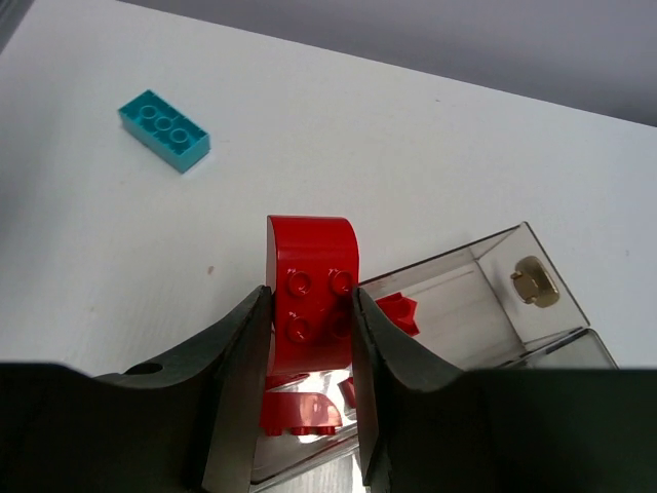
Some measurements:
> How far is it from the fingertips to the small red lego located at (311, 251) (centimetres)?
Close to 1.8 cm.
